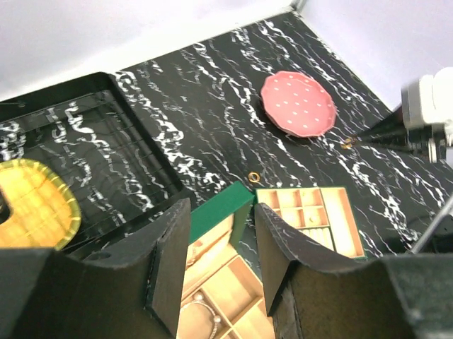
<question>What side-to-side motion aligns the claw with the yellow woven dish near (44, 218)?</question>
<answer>Left 11.0in.</answer>
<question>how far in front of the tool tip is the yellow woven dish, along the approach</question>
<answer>5.3in.</answer>
